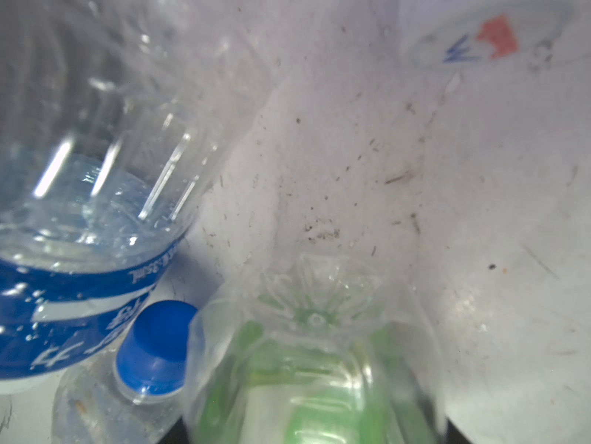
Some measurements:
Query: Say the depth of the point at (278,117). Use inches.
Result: about 4 inches
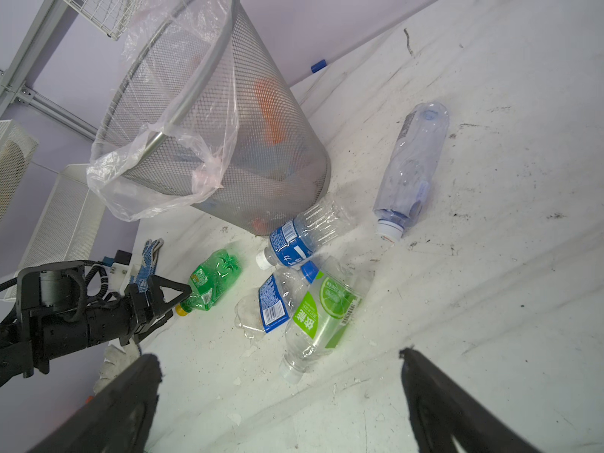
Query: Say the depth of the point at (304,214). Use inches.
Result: about 16 inches
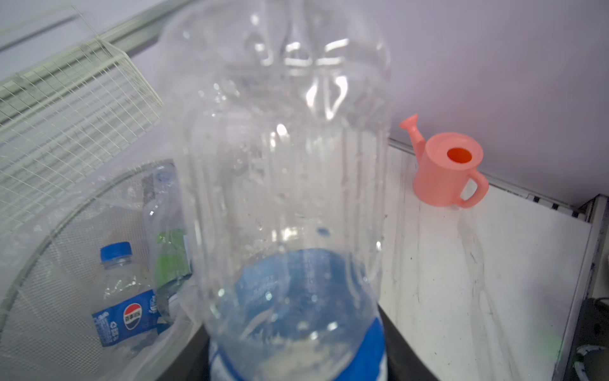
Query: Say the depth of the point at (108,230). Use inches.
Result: about 13 inches
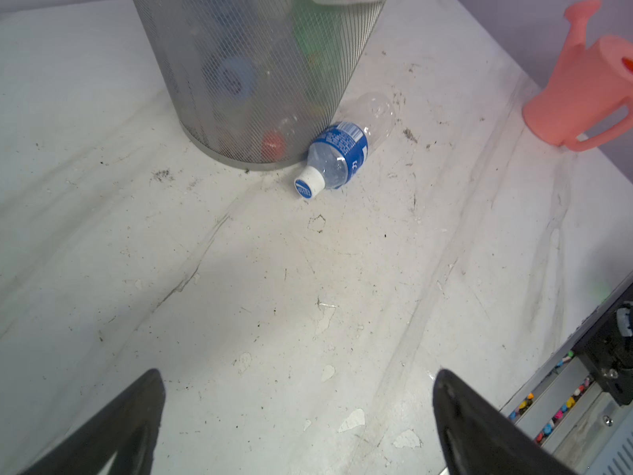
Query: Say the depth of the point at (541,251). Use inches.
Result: about 16 inches
